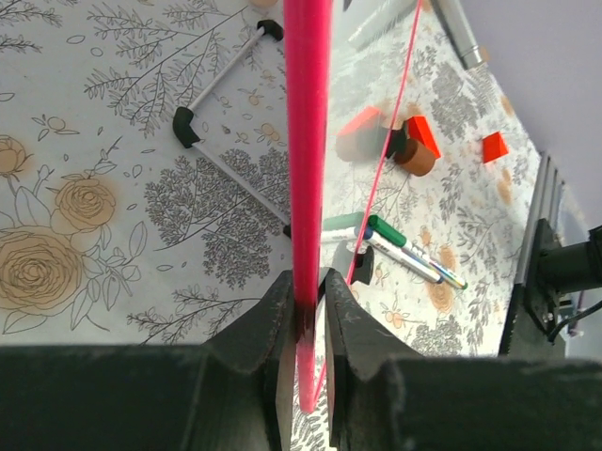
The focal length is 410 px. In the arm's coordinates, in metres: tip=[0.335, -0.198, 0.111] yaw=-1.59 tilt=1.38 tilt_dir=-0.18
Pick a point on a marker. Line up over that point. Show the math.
Marker: pixel (381, 225)
Where the gripper would land: (194, 325)
Error right in the image ≈ 0.144 m
Error up in the image ≈ 0.100 m
Image right, in the arm's axes = (cos(yaw), sin(yaw)) = (cos(-1.59), sin(-1.59)) = (-0.019, -1.000)
Image up, in the arm's axes = (-sin(yaw), cos(yaw)) = (1.000, -0.019)
Move = error right · image right + error up · image up = 0.144 · (-0.019, -1.000) + 0.100 · (1.000, -0.019) = (0.097, -0.146) m
Goal = tip + move = (0.335, -0.198) + (0.097, -0.146) = (0.432, -0.344) m
Length of the move = √(0.097² + (-0.146)²) = 0.175 m
Already lined up (within 0.02 m)? 0.175 ≥ 0.02, so no
